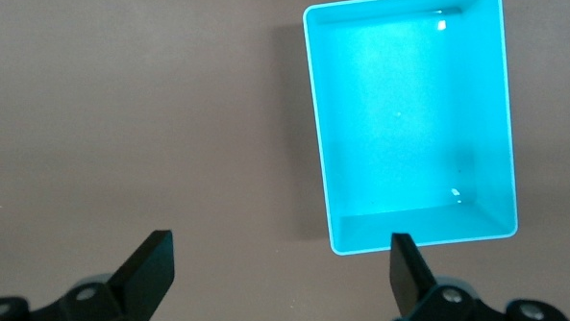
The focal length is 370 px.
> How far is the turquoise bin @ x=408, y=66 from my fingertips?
436 mm
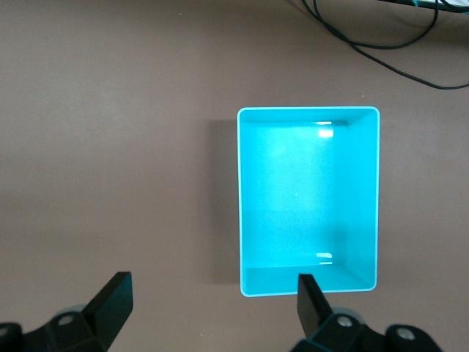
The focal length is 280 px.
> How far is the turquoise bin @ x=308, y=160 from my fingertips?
448 mm
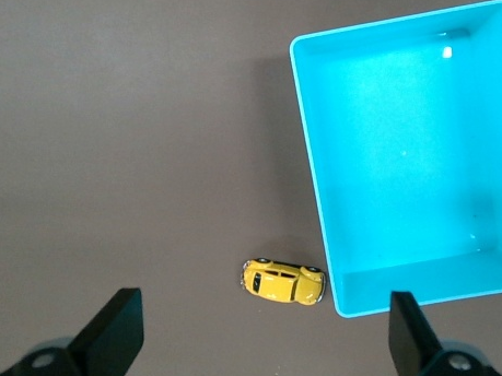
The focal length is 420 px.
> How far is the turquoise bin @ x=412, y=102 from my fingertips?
436 mm
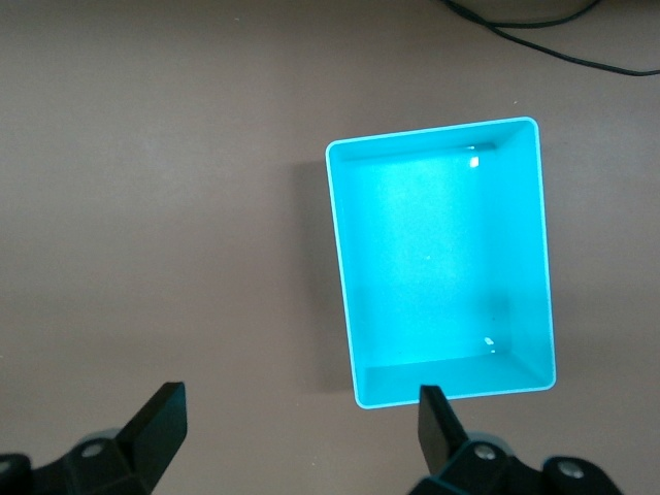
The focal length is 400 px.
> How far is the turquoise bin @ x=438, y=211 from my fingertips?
435 mm
